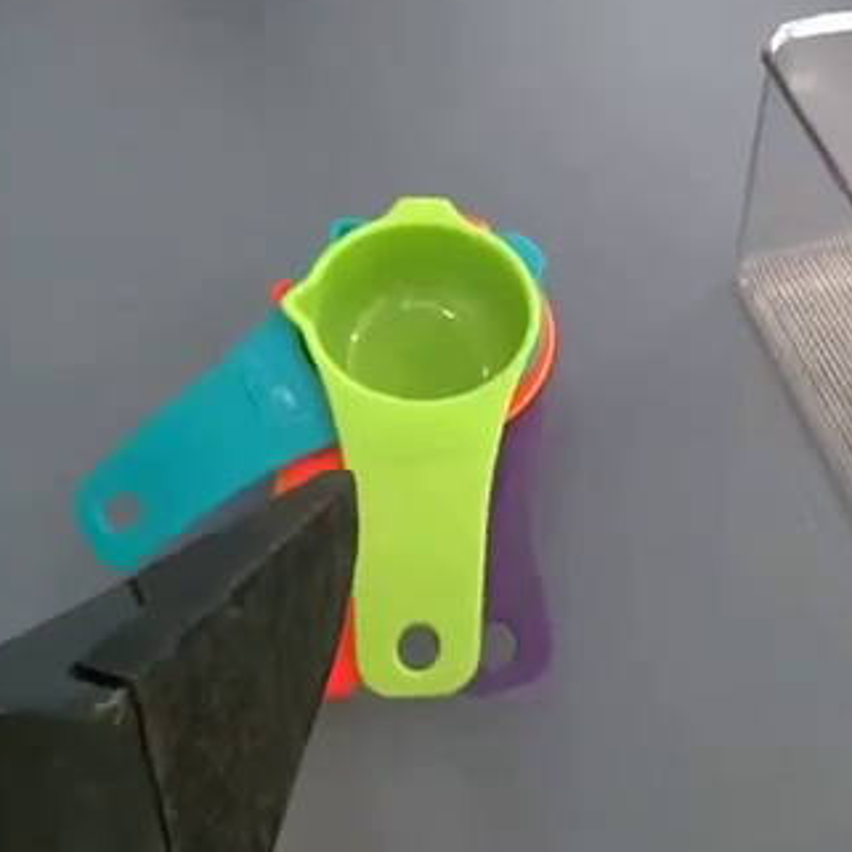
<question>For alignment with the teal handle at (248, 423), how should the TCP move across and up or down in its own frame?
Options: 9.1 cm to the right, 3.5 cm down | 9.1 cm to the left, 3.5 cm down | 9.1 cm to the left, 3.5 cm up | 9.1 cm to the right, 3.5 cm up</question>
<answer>9.1 cm to the left, 3.5 cm down</answer>
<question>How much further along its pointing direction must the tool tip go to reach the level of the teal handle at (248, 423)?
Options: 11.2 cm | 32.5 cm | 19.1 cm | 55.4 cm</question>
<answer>11.2 cm</answer>
